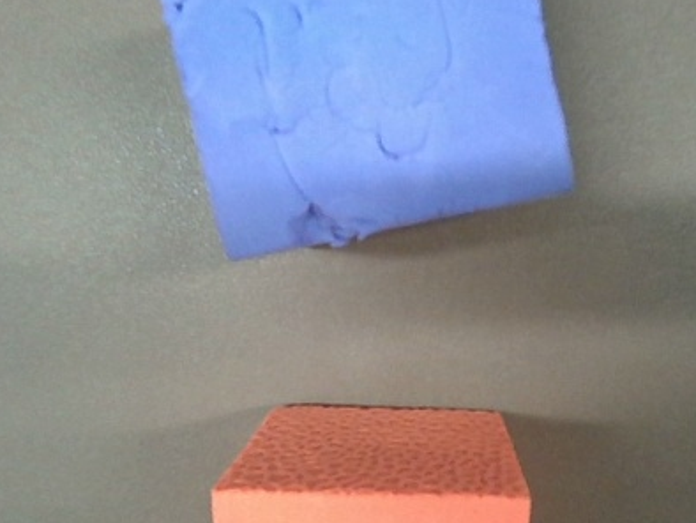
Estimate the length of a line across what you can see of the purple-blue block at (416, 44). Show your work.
Real size ≈ 6.0 cm
Endpoints: (183, 89), (543, 20)
Size in the image = √((543 - 183)² + (89 - 20)²) = 367 px
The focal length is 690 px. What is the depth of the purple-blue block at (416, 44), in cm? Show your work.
Distance from the camera = focal length × real size / size in the image = 690 × 6.0 / 367 = 11.3 cm
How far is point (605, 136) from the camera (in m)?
0.167
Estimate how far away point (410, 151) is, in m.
0.114
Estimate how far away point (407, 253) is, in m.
0.175
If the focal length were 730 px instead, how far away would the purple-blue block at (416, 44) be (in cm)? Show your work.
Distance from the camera = focal length × real size / size in the image = 730 × 6.0 / 367 = 11.9 cm
